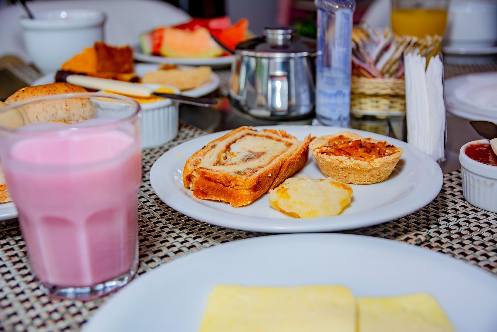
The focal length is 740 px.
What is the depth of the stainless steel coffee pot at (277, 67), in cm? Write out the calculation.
Opposite edges: (272, 27), (272, 119)
True size across the view ≈ 7.9 cm
Apparent size = 119 - 27 = 92 px
Depth = focal length × true size / apparent size = 740 × 7.9 / 92 = 63.5 cm
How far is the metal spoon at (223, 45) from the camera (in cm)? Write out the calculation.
Opposite edges: (209, 33), (234, 54)
True size across the view ≈ 3.0 cm
Apparent size = √((234 - 209)² + (54 - 33)²) = 33 px
Depth = focal length × true size / apparent size = 740 × 3.0 / 33 = 67.3 cm
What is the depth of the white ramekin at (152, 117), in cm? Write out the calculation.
Opposite edges: (154, 84), (154, 147)
True size across the view ≈ 5.0 cm
Apparent size = 147 - 84 = 63 px
Depth = focal length × true size / apparent size = 740 × 5.0 / 63 = 58.7 cm
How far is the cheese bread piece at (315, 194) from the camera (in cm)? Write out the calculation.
Opposite edges: (269, 196), (352, 196)
True size across the view ≈ 5.0 cm
Apparent size = 352 - 269 = 83 px
Depth = focal length × true size / apparent size = 740 × 5.0 / 83 = 44.6 cm
